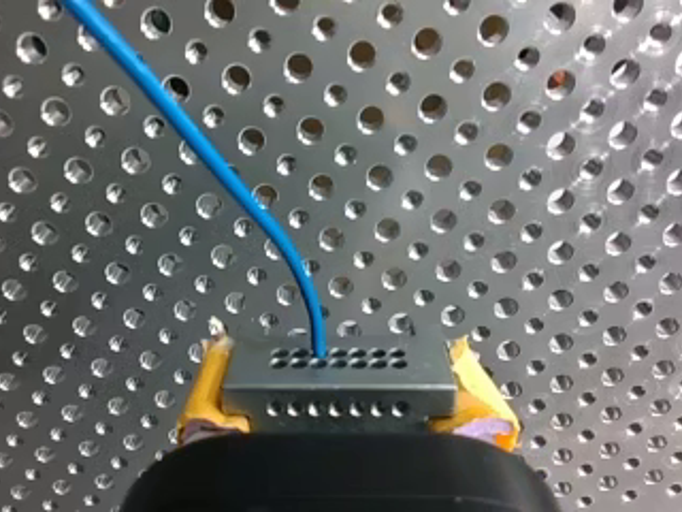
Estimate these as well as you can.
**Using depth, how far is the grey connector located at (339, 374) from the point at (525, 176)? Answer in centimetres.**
14.0 cm

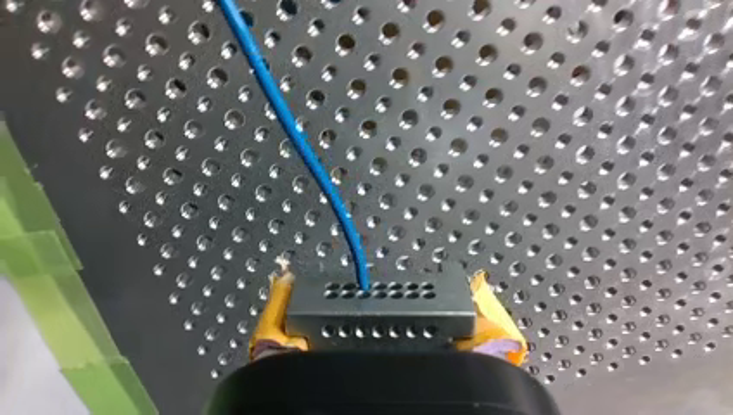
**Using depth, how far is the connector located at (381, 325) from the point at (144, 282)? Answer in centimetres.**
21.9 cm

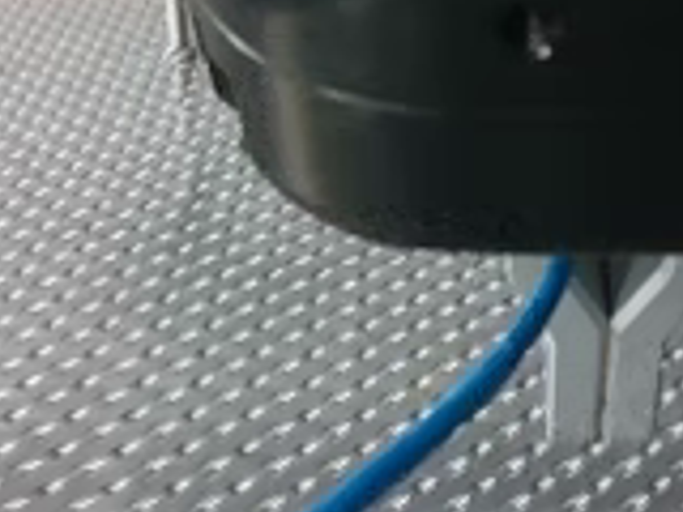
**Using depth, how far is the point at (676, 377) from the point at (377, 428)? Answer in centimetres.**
11.7 cm

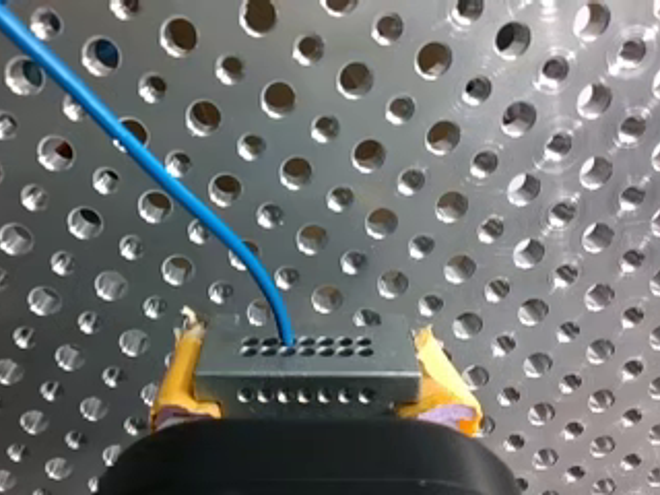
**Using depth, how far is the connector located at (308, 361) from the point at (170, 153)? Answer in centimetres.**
7.9 cm

